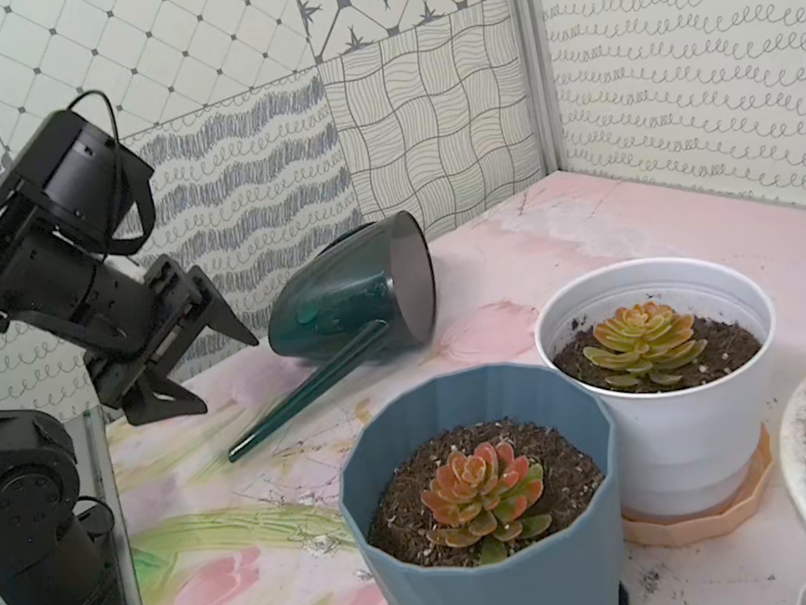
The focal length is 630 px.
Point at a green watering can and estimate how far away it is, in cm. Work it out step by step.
Position in the image: (355, 305)
Edge pixels: (287, 282), (344, 375)
Apparent span = sqrt((344 - 287)**2 + (375 - 282)**2) = 109 px
True span ~ 11.3 cm
Distance from the camera = focal length * true span / apparent span = 630 * 11.3 / 109 = 65.3 cm
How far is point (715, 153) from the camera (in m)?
0.756
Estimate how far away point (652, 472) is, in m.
0.344
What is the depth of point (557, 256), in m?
0.733
